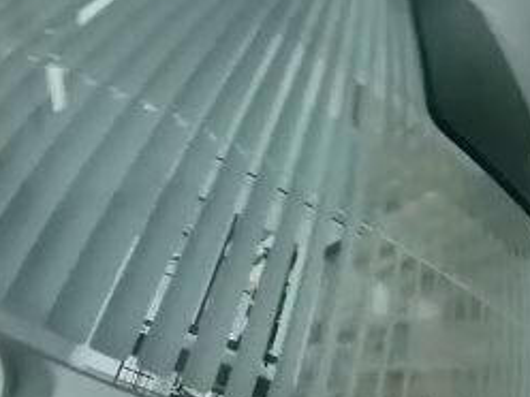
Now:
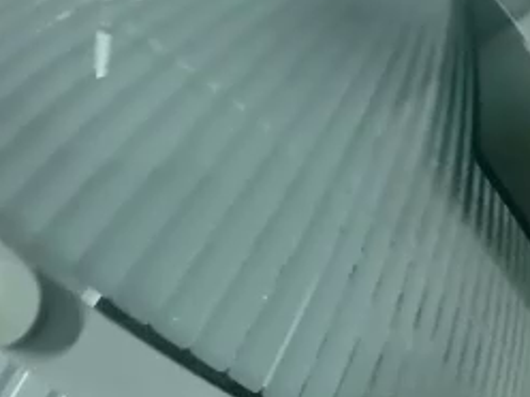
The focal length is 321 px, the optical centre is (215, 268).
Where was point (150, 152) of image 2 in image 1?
[105, 181]
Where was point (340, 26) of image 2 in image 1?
[278, 13]
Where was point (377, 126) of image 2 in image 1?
[331, 108]
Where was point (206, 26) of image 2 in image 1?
[141, 41]
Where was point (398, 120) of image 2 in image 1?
[352, 97]
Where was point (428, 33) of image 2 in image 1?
[368, 2]
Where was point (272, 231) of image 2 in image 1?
[242, 236]
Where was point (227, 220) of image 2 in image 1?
[194, 235]
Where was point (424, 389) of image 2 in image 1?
[425, 361]
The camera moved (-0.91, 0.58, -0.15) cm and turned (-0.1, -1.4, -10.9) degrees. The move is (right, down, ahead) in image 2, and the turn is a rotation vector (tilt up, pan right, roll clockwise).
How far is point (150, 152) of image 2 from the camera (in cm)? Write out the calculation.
In image 1: (105, 181)
Lens distortion: small
Without the rotation = (105, 181) rotated by (0.1, 1.4, 10.9) degrees = (132, 163)
Parallax in x = 132 − 150 = -18 px
Pixels from centre = 132 − 215 = -83 px
Depth = (focal length × move right − pixels from centre × move ahead) / parallax = (321 × (-0.91) − (-83) × (-0.15)) / (-18) = (-292.11 − 12.45) / (-18) = -304.56 / (-18) = 16.9 cm
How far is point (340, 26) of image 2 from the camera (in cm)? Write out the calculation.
In image 1: (278, 13)
Lens distortion: too large to triangulate
Depth ≈ 24.3 cm
